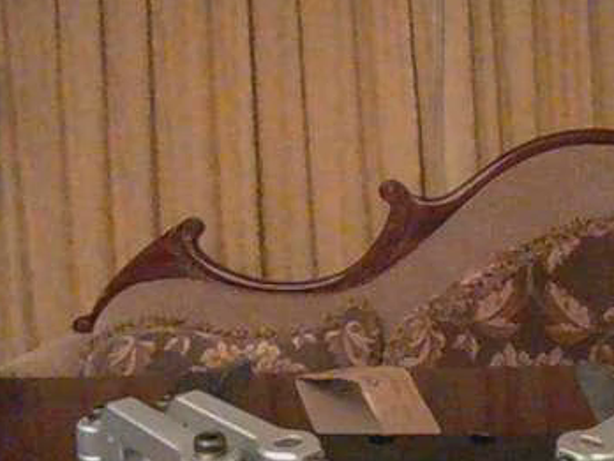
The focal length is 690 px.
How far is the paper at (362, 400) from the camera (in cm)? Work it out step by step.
Real size ≈ 8.7 cm
Opposite edges: (302, 400), (422, 400)
Apparent size = 422 − 302 = 120 px
Distance = focal length × real size / apparent size = 690 × 8.7 / 120 = 50.0 cm
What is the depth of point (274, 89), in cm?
237.4
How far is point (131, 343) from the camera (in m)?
1.620
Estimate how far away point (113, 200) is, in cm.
244.7
